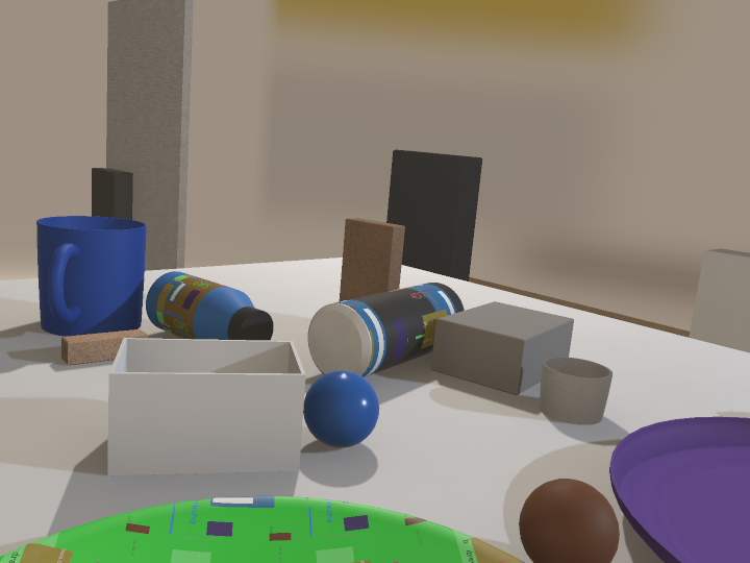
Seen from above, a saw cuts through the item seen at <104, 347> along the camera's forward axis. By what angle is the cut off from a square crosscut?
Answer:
38 deg.
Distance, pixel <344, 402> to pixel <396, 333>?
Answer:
12.7 cm.
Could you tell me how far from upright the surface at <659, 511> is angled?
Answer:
75 deg.
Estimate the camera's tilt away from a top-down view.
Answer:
79 deg.
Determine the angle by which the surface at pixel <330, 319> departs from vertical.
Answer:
0 deg.
